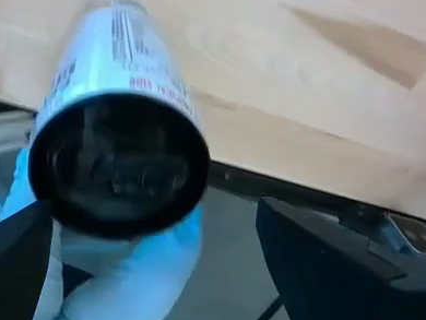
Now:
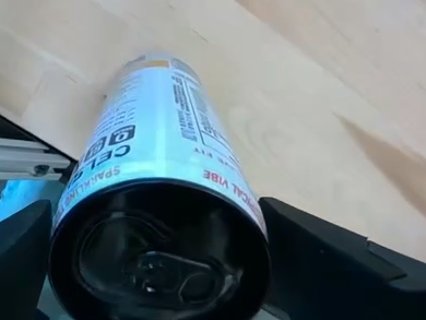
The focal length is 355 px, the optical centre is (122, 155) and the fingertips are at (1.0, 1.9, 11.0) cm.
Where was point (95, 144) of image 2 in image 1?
[50, 89]
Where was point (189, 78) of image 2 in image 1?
[131, 11]
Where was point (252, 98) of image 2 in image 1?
[200, 12]
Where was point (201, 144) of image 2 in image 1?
[129, 61]
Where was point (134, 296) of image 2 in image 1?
[109, 199]
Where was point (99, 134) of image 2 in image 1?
[56, 79]
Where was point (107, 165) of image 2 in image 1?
[54, 99]
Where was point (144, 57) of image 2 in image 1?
[90, 4]
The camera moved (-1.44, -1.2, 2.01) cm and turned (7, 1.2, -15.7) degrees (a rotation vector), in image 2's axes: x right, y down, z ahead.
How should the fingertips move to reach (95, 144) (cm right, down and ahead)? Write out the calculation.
In image 1: (50, 89)
Lens distortion: small
Corrected for the turn = (50, 89) rotated by (-7, -1.2, 15.7) degrees = (58, 115)
Shift in x = 58 - 95 = -37 px
Pixels from centre = 58 - 122 = -64 px
Depth = (focal length * move right - pixels from centre * move ahead) / shift = (355 * (-1.44) - (-64) * 2.01) / (-37) = (-511.2 - (-128.64)) / (-37) = -382.56 / (-37) = 10.3 cm
Right of the camera = (x - centre x) * depth / focal length = (95 - 122) * 10.3 / 355 = -0.8 cm
Down from the camera = (y - centre y) * depth / focal length = (144 - 155) * 10.3 / 355 = -0.3 cm
Offset = (right, down, depth) - fingertips = (-0.8, -0.3, 10.3) - (1.0, 1.9, 11.0) = (-1.8, -2.2, -0.7) cm
Between the fingers? no
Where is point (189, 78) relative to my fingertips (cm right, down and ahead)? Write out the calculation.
In image 1: (131, 11)
Lens distortion: small
Corrected for the turn = (131, 11) rotated by (-7, -1.2, 15.7) degrees = (155, 65)
Shift in x = 155 - 189 = -34 px
Pixels from centre = 155 - 122 = 33 px
Depth = (focal length * move right - pixels from centre * move ahead) / shift = (355 * (-1.44) - 33 * 2.01) / (-34) = (-511.2 - 66.33) / (-34) = -577.53 / (-34) = 17.0 cm
Right of the camera = (x - centre x) * depth / focal length = (189 - 122) * 17.0 / 355 = 3.2 cm
Down from the camera = (y - centre y) * depth / focal length = (78 - 155) * 17.0 / 355 = -3.7 cm
Offset = (right, down, depth) - fingertips = (3.2, -3.7, 17.0) - (1.0, 1.9, 11.0) = (2.2, -5.6, 6.0) cm
Between the fingers? no
